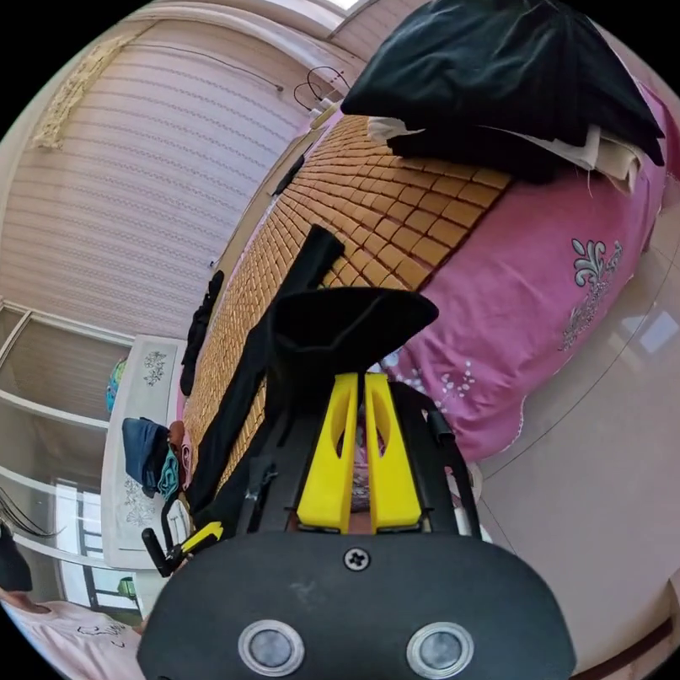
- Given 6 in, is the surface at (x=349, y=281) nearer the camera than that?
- nope
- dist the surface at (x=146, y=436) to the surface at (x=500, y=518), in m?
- about 1.397 m
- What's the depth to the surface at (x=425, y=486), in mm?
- about 58 mm
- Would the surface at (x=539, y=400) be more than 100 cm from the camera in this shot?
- nope
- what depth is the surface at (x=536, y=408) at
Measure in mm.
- about 480 mm
